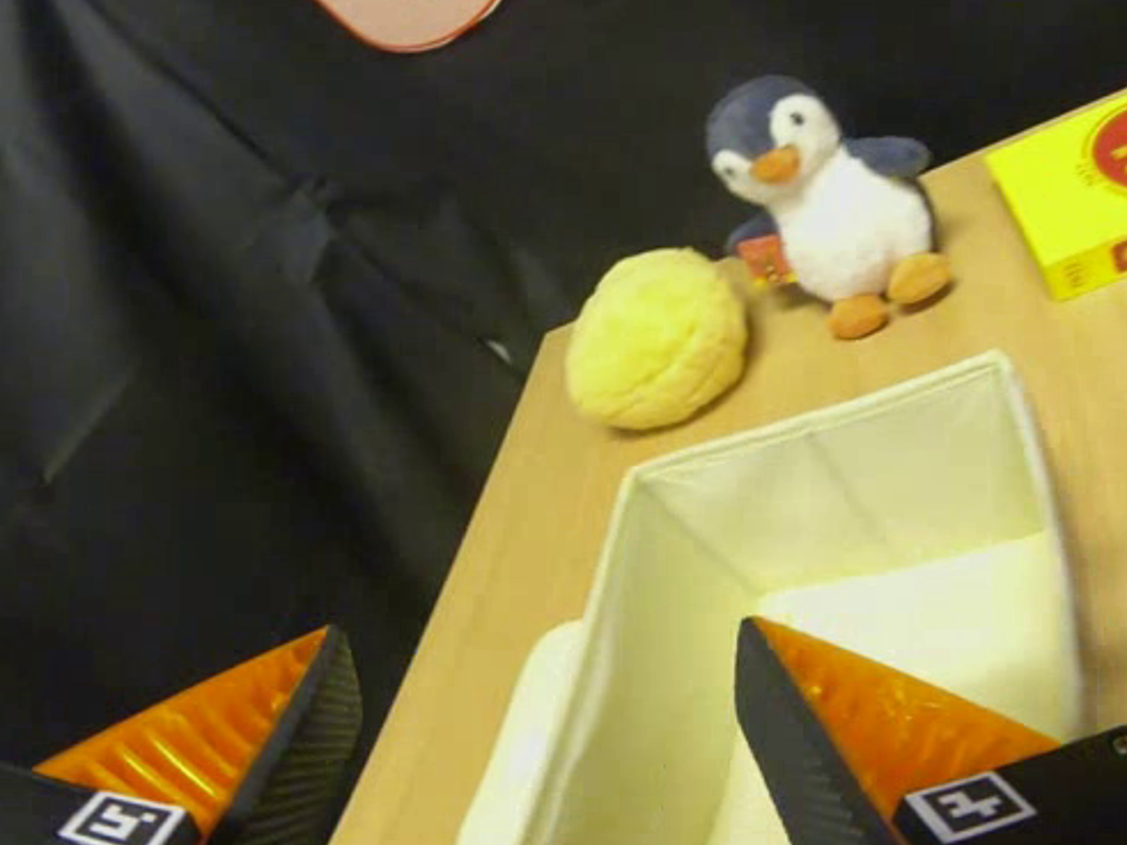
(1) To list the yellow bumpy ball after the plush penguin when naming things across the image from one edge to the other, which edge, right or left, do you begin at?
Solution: right
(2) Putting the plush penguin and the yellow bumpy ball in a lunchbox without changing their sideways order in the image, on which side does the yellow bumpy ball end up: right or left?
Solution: left
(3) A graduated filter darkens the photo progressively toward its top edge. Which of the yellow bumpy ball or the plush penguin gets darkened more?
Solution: the plush penguin
